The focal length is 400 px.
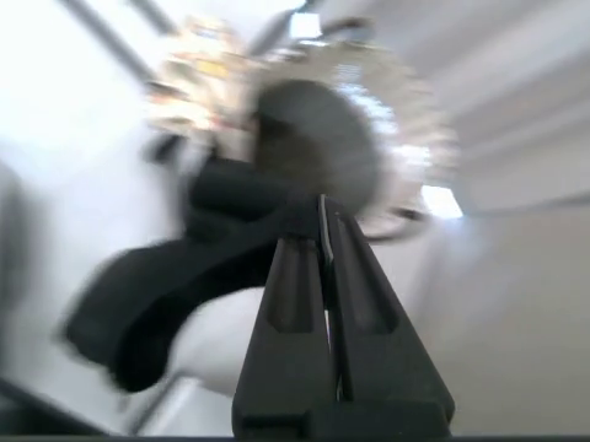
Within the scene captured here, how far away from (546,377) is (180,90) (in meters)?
1.03

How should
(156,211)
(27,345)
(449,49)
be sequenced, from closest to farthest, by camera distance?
(27,345), (156,211), (449,49)

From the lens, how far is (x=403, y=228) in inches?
24.23

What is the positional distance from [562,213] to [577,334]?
413mm

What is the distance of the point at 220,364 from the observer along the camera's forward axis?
941 mm

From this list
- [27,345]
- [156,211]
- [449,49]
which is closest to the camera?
[27,345]

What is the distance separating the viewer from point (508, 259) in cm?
123.9

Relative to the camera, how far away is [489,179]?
4.546ft

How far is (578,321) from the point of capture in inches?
39.66

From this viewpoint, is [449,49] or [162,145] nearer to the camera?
[162,145]

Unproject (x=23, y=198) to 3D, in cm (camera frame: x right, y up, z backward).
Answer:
(-52.7, 4.4, -74.8)

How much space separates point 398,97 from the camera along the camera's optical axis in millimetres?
799

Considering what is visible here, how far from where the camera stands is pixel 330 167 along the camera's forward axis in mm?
1004

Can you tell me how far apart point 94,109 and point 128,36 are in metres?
0.21

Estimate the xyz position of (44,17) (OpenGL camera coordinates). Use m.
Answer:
(-0.532, 0.433, -0.815)

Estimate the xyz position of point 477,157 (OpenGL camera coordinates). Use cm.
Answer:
(61.3, 21.4, -135.4)

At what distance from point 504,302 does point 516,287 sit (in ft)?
0.19

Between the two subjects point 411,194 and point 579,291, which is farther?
point 579,291

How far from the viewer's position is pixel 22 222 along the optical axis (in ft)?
2.43

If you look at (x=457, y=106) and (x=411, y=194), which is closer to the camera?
(x=411, y=194)

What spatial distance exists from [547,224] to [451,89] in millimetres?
511

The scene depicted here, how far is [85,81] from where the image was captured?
0.85 meters

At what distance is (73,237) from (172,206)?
0.737ft
